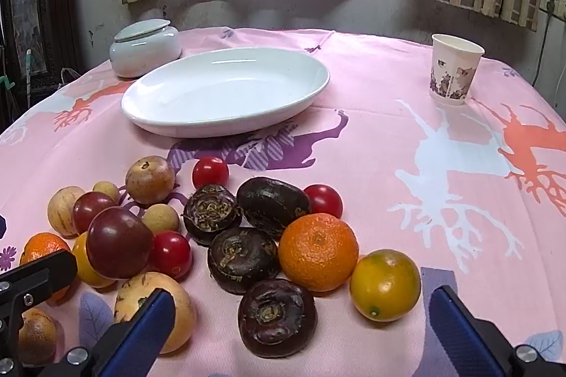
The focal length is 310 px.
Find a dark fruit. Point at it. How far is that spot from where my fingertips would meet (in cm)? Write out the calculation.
Where the fingertips would meet: pixel (305, 286), depth ≈ 12.9 cm
Dark fruit: pixel (242, 258), depth ≈ 16.9 cm
Ahead = object depth - fingertip depth = 16.9 - 12.9 = 4.0 cm
Right of the fingertips ≈ -3.6 cm
Down from the fingertips ≈ -0.5 cm
Distance = √(ahead² + right² + down²) = √(4.0² + (-3.6)² + (-0.5)²) = 5.4 cm
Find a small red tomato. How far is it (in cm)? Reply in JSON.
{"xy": [325, 199], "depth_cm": 20.5}
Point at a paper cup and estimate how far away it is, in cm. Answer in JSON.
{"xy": [455, 58], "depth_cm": 31.4}
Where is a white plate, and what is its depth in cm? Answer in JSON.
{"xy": [231, 92], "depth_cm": 37.1}
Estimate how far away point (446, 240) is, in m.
0.200
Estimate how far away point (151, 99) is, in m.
0.353
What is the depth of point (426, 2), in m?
0.822
